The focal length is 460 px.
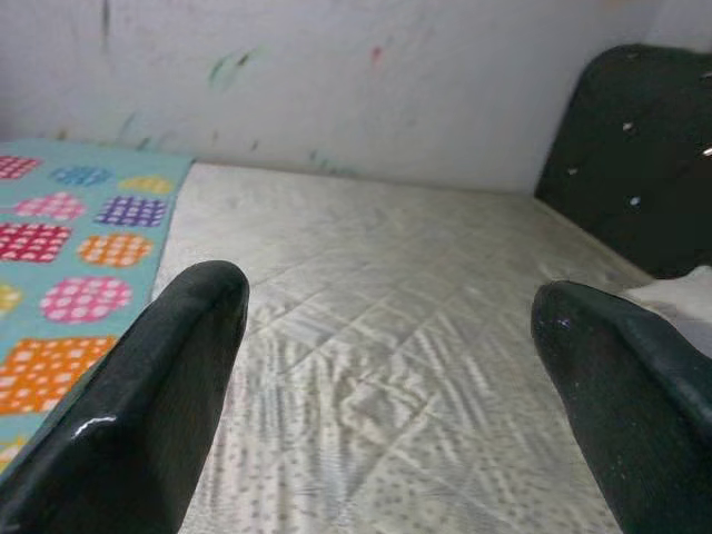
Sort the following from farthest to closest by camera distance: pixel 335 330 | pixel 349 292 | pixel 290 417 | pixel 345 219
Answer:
pixel 345 219, pixel 349 292, pixel 335 330, pixel 290 417

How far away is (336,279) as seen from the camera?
0.912 meters

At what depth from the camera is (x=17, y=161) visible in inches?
42.24

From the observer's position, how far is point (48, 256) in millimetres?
796

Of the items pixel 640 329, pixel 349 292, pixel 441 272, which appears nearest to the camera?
pixel 640 329

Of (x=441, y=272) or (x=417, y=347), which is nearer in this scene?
(x=417, y=347)

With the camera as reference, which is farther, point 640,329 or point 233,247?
point 233,247

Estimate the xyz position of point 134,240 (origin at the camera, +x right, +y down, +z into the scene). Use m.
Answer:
(-0.454, -0.051, 0.893)

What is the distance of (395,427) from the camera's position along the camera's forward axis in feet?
2.002

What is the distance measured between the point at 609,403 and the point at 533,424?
0.660 m

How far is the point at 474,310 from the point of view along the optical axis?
91.1cm

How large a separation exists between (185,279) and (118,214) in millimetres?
1017

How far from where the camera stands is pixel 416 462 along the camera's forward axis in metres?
0.568

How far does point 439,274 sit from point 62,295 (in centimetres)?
72.2

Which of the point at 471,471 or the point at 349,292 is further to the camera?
the point at 349,292

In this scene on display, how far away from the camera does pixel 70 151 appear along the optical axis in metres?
1.183

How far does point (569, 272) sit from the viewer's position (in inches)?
46.43

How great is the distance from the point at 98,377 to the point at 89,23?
1.416 m

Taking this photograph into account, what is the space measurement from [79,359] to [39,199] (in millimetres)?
523

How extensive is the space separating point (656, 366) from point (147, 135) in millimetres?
1459

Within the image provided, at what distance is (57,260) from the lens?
0.789m

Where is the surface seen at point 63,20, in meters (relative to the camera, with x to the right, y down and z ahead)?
(-0.748, -0.617, 1.127)

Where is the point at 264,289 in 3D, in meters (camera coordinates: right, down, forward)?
(-0.182, 0.043, 0.837)
